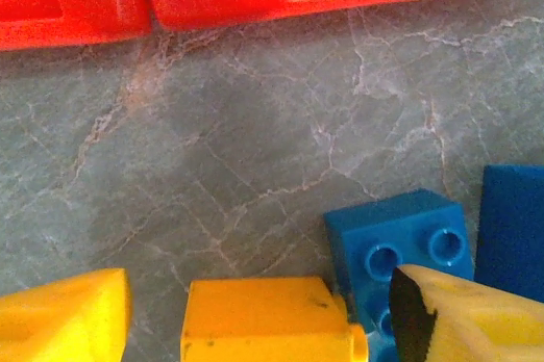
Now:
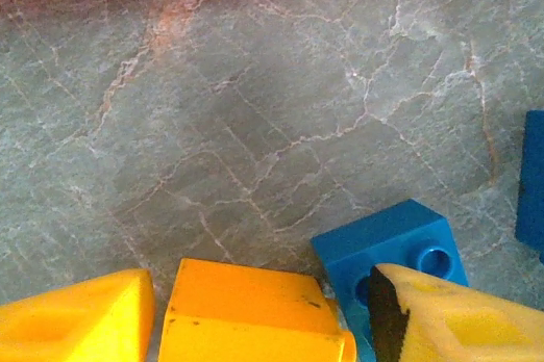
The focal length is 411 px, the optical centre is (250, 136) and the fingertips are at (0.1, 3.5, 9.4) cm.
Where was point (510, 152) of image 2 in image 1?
[468, 204]
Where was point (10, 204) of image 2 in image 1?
out of view
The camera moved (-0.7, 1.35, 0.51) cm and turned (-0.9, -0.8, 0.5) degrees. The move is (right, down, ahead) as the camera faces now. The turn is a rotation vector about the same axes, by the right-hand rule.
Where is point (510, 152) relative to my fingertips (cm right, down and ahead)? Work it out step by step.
Same point in image 1: (468, 204)
Lens distortion: small
Without the rotation = (468, 204) rotated by (0.9, 0.8, -0.5) degrees = (475, 196)
Parallax in y = 196 - 152 = 44 px
Pixels from centre = 196 - 136 = 60 px
Depth = (focal length * move down - pixels from centre * move ahead) / parallax = (411 * 1.35 - 60 * 0.51) / 44 = (554.85 - 30.6) / 44 = 524.25 / 44 = 11.9 cm
Right of the camera = (x - centre x) * depth / focal length = (510 - 250) * 11.9 / 411 = 7.5 cm
Down from the camera = (y - centre y) * depth / focal length = (152 - 136) * 11.9 / 411 = 0.5 cm
Offset = (right, down, depth) - fingertips = (7.5, 0.5, 11.9) - (0.1, 3.5, 9.4) = (7.4, -3.0, 2.5) cm
Between the fingers? no
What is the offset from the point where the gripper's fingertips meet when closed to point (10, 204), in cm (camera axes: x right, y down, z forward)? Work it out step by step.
Same point in image 1: out of view, so can't triangulate
Depth by eye: about 11.1 cm
Right of the camera = (x - centre x) * depth / focal length = (10 - 250) * 11.1 / 411 = -6.5 cm
Down from the camera = (y - centre y) * depth / focal length = (204 - 136) * 11.1 / 411 = 1.8 cm
Offset = (right, down, depth) - fingertips = (-6.5, 1.8, 11.1) - (0.1, 3.5, 9.4) = (-6.6, -1.7, 1.7) cm
Between the fingers? no
